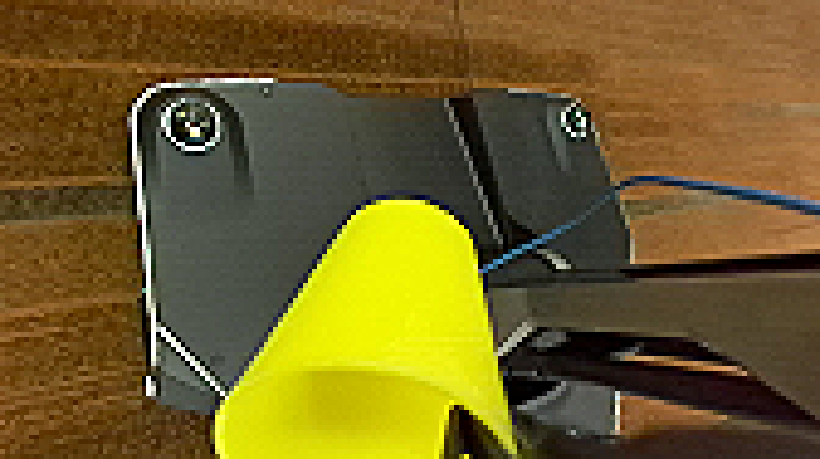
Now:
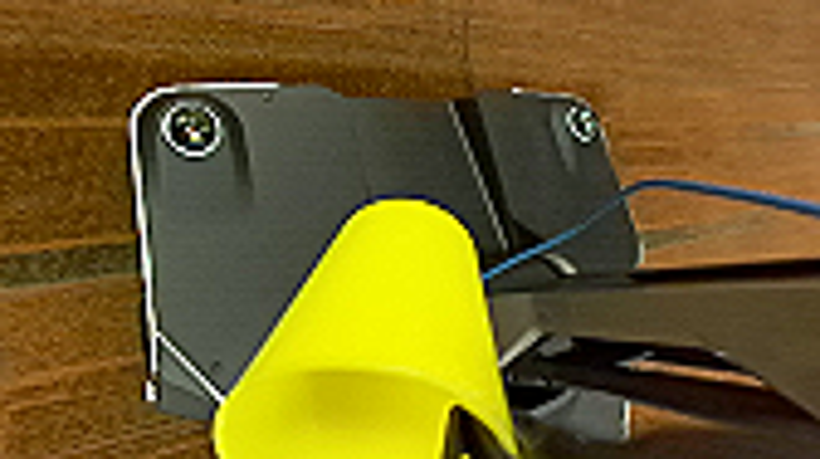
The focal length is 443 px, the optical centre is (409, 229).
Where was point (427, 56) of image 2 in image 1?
[417, 17]
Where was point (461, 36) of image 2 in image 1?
[451, 1]
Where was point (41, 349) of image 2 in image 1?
[32, 282]
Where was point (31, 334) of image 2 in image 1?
[22, 268]
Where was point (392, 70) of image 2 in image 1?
[383, 30]
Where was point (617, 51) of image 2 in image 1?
[606, 23]
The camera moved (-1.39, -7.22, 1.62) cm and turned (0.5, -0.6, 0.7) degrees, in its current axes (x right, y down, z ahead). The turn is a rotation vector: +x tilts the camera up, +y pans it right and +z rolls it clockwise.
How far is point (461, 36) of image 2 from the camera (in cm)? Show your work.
In image 1: (451, 1)
Lens distortion: small
Without the rotation = (451, 1) rotated by (-0.5, 0.6, -0.7) degrees = (453, 5)
Parallax in y = 5 - 36 = -31 px
Pixels from centre = 5 - 229 = -224 px
Depth = (focal length * move down - pixels from centre * move ahead) / parallax = (443 * (-7.22) - (-224) * 1.62) / (-31) = (-3198.46 - (-362.88)) / (-31) = -2835.58 / (-31) = 91.5 cm
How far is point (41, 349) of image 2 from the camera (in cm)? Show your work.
In image 1: (32, 282)
Lens distortion: small
Without the rotation = (32, 282) rotated by (-0.5, 0.6, -0.7) degrees = (40, 290)
Parallax in y = 290 - 349 = -59 px
Pixels from centre = 290 - 229 = 61 px
Depth = (focal length * move down - pixels from centre * move ahead) / parallax = (443 * (-7.22) - 61 * 1.62) / (-59) = (-3198.46 - 98.82) / (-59) = -3297.28 / (-59) = 55.9 cm
